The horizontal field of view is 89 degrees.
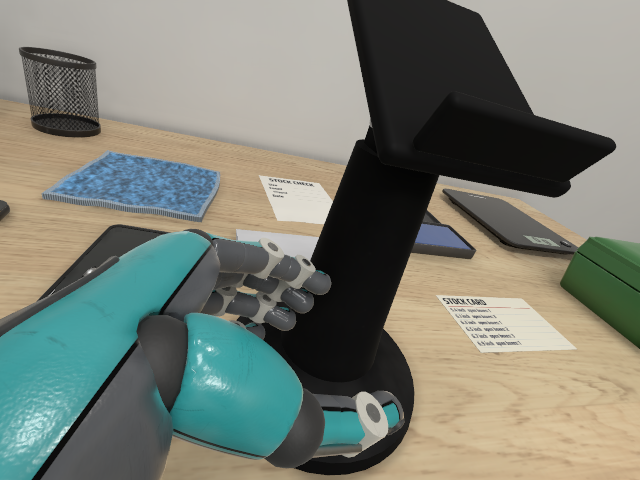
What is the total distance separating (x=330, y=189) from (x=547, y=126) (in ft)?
1.539

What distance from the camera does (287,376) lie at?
6.2cm

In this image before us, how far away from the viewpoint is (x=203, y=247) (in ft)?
0.262

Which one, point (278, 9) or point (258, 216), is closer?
point (258, 216)

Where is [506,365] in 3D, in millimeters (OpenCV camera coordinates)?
(162, 109, 283)

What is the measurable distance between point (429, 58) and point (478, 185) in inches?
31.02

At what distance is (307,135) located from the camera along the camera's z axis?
0.664 m

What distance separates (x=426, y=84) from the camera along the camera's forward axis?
0.111 metres

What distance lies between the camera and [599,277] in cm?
40.0

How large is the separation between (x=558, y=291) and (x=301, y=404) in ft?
1.624

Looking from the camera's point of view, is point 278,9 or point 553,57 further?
point 553,57

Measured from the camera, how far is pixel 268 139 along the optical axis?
652mm

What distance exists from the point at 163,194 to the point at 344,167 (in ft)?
1.312

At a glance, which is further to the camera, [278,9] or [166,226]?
[278,9]

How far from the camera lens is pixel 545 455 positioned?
21.6cm

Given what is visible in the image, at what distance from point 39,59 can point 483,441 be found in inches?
24.03

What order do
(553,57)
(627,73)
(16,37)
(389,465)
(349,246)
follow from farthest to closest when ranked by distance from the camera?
(627,73) > (553,57) > (16,37) > (389,465) > (349,246)

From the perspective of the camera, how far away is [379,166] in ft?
0.457

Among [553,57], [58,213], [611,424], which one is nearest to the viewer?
[611,424]

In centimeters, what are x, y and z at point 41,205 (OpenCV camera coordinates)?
(-26.4, -3.3, 30.9)

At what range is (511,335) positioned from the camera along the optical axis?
1.058ft

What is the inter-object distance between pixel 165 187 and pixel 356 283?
0.322 metres

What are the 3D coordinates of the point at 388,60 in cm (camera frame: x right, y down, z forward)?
(2.3, -6.1, 11.0)
